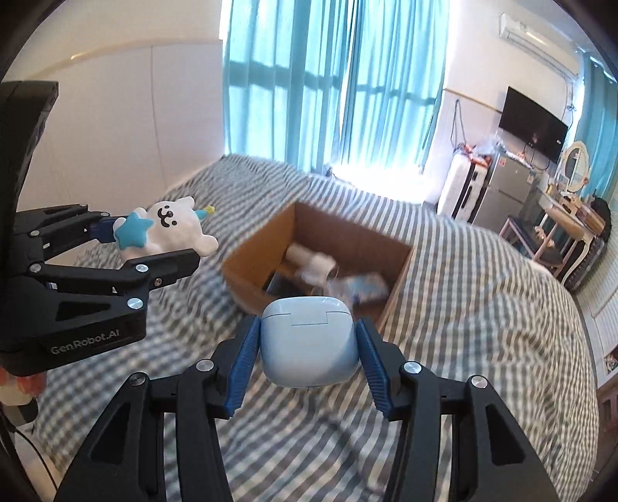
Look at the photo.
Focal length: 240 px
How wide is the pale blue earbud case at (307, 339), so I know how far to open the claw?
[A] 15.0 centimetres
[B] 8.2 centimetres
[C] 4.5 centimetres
C
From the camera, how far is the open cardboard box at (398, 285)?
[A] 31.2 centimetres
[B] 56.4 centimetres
A
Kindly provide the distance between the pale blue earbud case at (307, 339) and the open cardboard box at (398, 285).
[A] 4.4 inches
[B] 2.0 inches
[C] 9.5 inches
C
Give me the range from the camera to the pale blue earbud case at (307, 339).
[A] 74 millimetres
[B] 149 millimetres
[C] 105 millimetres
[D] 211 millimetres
C
